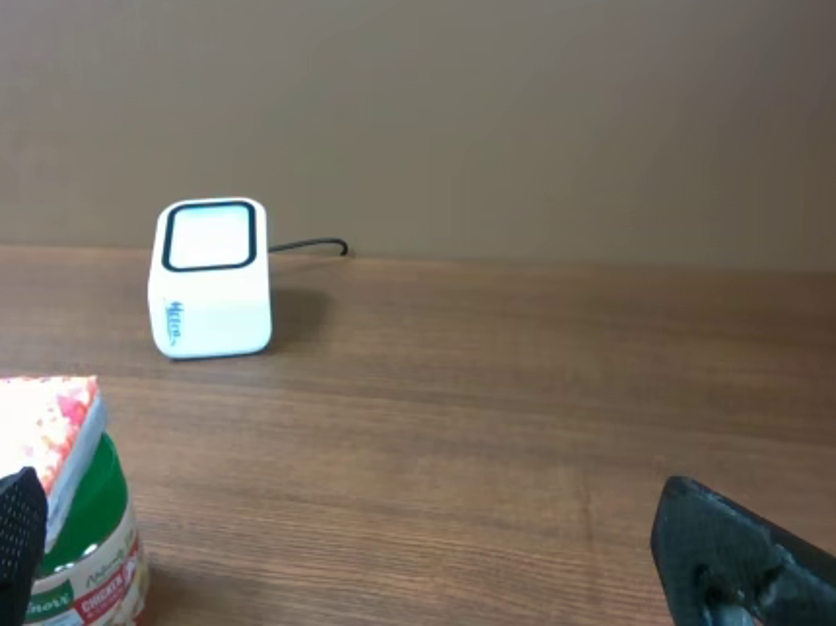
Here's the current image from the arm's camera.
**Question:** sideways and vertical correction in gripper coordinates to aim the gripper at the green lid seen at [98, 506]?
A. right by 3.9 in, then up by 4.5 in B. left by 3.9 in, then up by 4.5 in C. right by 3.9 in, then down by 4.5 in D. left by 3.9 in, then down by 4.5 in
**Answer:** D

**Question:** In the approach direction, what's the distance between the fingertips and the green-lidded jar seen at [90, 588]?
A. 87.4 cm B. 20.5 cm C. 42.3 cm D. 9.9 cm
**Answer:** D

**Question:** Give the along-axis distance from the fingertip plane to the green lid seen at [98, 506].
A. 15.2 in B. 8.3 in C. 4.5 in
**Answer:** C

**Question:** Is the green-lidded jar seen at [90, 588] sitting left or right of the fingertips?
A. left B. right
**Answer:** A

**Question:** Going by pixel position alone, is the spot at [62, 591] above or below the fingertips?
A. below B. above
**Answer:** A

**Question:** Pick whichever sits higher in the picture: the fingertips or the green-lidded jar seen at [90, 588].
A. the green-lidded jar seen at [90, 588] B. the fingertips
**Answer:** B

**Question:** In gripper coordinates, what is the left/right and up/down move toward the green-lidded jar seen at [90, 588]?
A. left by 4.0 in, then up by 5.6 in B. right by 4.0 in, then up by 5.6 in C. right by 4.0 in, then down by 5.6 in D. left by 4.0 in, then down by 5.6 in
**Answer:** D

